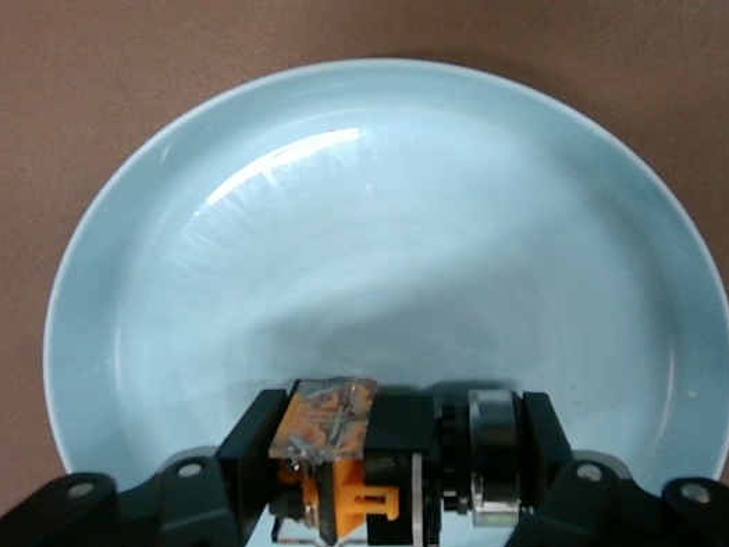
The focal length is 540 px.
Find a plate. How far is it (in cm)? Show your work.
Location: (419, 223)
Edges: (59, 271), (719, 277)
Span in pixels = sqrt((719 - 59)^2 + (277 - 271)^2) = 660 px
Physical span ≈ 16.5 cm
Distance = focal length * physical span / span in pixels = 540 * 16.5 / 660 = 13.5 cm
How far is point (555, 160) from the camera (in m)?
0.134
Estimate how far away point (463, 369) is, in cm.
15.7
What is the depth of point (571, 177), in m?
0.136
